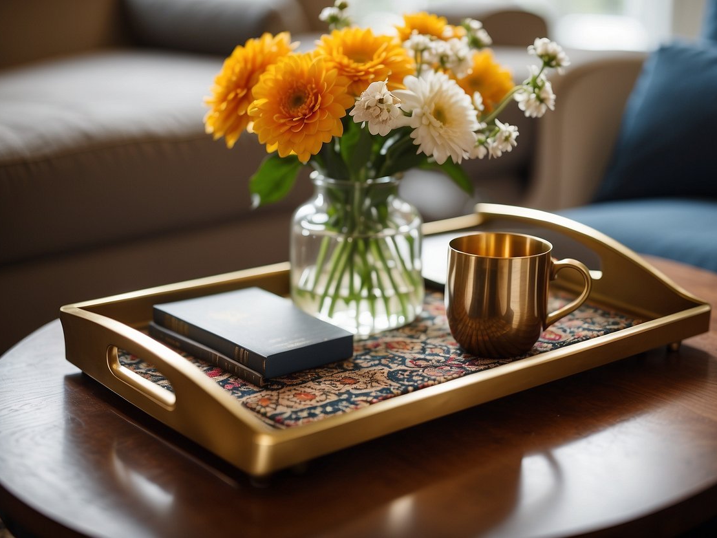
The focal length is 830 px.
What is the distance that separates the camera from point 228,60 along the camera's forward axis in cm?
82

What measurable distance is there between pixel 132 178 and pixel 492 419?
0.97 metres

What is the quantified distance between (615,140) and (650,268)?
3.37ft

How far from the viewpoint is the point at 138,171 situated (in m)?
1.47

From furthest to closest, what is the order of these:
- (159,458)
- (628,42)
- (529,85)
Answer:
1. (628,42)
2. (529,85)
3. (159,458)

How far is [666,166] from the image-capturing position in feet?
5.24

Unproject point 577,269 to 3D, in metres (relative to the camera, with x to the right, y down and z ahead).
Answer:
(0.20, 0.00, 0.76)

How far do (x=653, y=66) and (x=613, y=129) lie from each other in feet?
0.64

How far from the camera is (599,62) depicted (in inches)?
71.7

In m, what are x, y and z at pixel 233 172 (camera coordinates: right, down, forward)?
(-0.24, -0.18, 1.58)

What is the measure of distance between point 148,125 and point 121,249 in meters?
0.23

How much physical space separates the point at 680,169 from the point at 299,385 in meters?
1.15

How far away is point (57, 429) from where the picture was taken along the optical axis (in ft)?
2.17

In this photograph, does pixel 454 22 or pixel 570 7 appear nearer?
pixel 454 22

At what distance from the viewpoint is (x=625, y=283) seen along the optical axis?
91cm

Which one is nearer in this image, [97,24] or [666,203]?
[666,203]

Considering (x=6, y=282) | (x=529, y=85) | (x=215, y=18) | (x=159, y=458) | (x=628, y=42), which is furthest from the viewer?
(x=628, y=42)

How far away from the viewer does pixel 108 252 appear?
4.92 feet

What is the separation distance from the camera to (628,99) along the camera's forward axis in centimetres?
186

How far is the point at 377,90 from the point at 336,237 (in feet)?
0.64

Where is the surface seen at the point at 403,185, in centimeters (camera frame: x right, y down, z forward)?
(12, -22, 220)

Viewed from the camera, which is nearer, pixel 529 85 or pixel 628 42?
pixel 529 85

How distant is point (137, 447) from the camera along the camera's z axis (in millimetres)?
634
